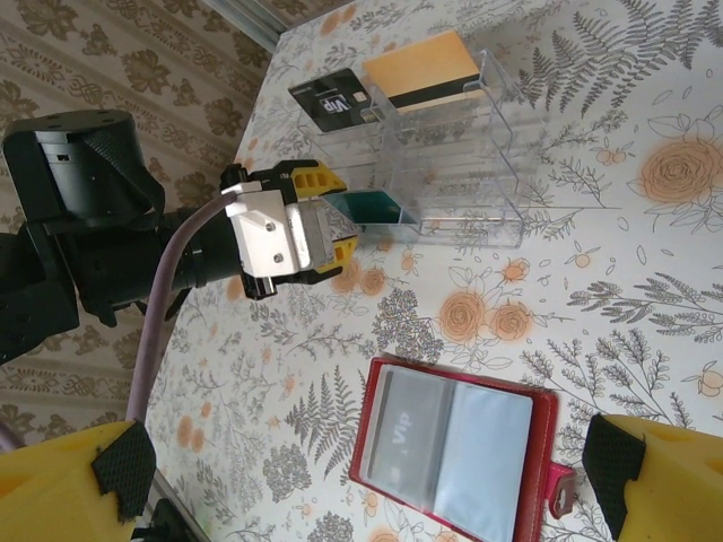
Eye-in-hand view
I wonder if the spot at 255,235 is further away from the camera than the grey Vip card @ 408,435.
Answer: no
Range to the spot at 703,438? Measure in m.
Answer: approx. 0.076 meters
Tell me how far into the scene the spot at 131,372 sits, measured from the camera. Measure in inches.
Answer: approx. 28.7 inches
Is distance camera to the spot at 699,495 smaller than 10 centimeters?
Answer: yes
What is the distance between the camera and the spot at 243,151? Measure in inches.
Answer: approx. 28.1 inches
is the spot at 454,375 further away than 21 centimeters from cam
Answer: yes
